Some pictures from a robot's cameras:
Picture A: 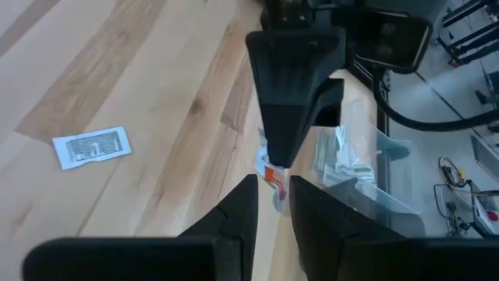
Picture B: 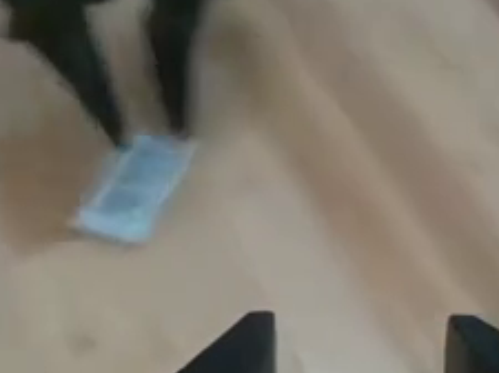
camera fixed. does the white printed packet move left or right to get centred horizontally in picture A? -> right
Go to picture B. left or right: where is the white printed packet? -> left
